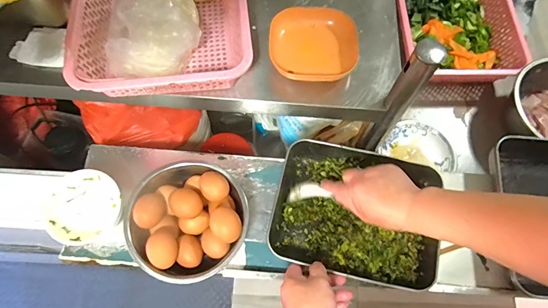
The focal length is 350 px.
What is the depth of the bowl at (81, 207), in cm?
56.9
